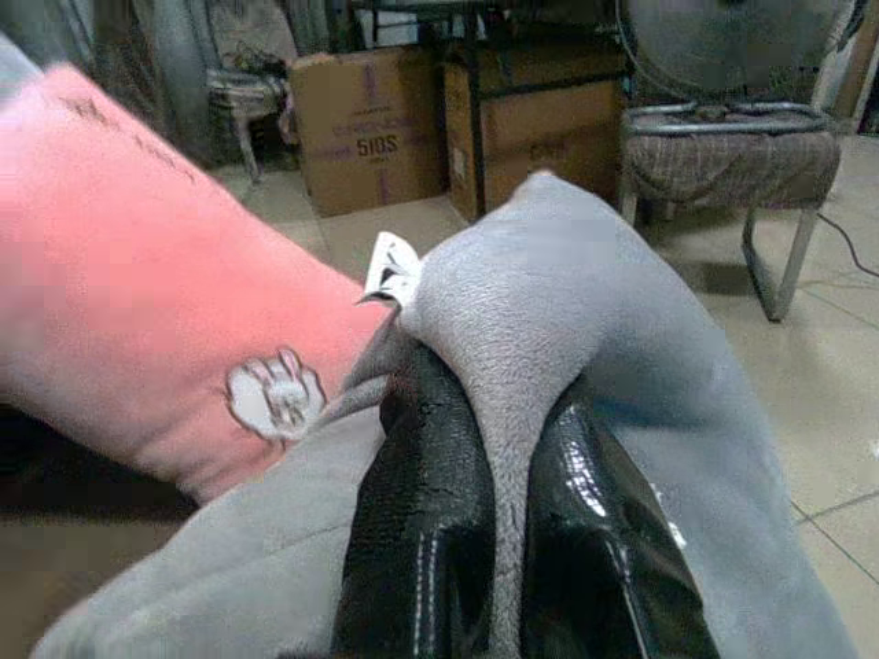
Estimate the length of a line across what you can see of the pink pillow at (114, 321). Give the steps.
True span ≈ 23.2 cm
Edges: (41, 418), (218, 186)
Apparent span = √((218 − 41)² + (418 − 186)²) = 292 px
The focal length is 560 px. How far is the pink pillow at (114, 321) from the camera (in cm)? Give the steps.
Depth = focal length × true span / apparent span = 560 × 23.2 / 292 = 44.5 cm
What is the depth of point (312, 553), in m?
0.080
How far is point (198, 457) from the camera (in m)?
0.406
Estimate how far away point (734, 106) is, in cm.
128.4
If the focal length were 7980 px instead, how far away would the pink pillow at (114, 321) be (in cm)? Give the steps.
Depth = focal length × true span / apparent span = 7980 × 23.2 / 292 = 634.0 cm
